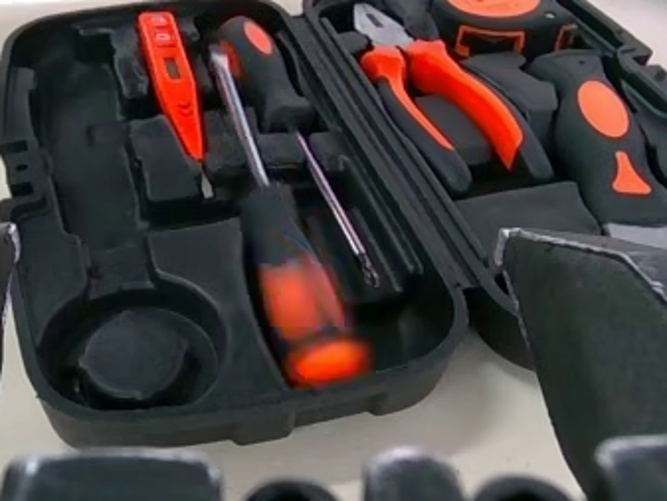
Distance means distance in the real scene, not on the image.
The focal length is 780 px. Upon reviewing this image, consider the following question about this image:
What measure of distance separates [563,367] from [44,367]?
176 millimetres

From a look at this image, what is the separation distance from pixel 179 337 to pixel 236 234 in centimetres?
4.6

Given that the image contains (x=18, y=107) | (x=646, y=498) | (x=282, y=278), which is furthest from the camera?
(x=18, y=107)

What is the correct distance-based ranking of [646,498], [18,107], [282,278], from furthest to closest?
[18,107], [282,278], [646,498]

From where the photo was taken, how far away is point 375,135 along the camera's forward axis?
32.3cm

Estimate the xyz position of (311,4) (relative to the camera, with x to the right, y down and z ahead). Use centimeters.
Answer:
(-1.1, -12.4, 39.3)

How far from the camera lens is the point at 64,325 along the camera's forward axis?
0.245 meters

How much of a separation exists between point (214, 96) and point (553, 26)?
164 millimetres

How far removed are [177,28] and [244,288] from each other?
0.161 metres

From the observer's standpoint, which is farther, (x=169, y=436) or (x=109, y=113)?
(x=109, y=113)

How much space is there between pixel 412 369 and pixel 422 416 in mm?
32

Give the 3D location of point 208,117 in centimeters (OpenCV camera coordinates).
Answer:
(-5.3, -5.7, 33.0)

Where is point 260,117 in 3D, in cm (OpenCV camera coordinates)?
(-3.2, -5.8, 33.9)

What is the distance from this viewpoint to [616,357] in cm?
8.2

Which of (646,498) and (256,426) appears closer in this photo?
(646,498)

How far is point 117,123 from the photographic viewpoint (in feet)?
1.132

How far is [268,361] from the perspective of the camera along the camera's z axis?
0.240m

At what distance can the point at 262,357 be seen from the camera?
24.1 cm

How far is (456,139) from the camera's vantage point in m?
0.333

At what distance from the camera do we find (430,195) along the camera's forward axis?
0.295 metres

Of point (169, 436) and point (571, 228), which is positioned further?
point (571, 228)

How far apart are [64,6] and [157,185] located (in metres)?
0.200

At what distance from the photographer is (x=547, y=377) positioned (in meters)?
0.097
